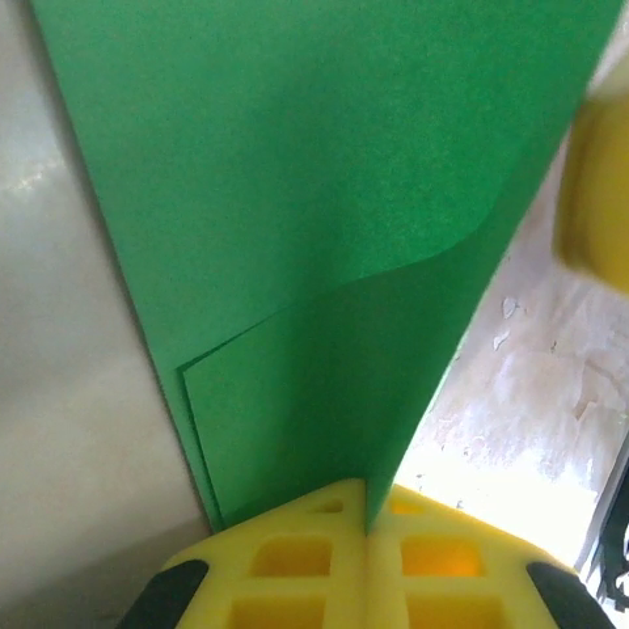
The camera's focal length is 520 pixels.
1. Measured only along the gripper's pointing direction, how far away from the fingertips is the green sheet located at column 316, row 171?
1.0 cm
